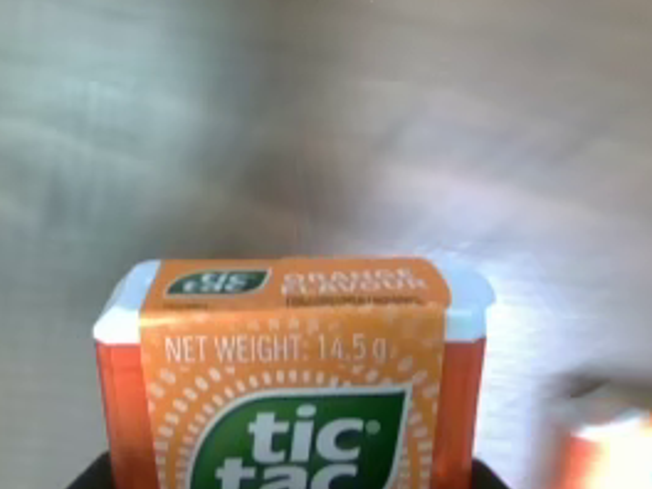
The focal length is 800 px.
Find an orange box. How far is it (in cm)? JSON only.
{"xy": [290, 366], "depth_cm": 7.5}
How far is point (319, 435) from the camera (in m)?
0.076
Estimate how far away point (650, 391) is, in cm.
16.5
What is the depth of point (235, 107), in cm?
15.2
